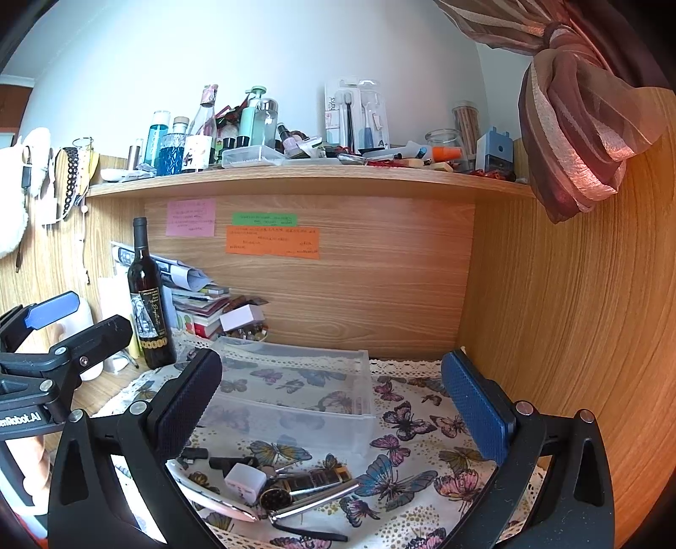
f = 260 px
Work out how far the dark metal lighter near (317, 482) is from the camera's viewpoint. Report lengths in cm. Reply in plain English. The dark metal lighter near (317, 482) is at a depth of 22.3 cm.
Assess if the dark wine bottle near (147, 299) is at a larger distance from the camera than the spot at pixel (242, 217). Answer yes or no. No
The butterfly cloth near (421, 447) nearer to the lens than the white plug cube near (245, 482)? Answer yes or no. No
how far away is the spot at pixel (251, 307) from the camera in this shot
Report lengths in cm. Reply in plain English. In this image, the depth of the spot at pixel (251, 307) is roughly 49.6 cm.
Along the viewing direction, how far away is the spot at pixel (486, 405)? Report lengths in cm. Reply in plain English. From the viewpoint of this photo, the spot at pixel (486, 405) is 6.6 cm away.
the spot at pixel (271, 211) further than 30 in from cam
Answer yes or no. No
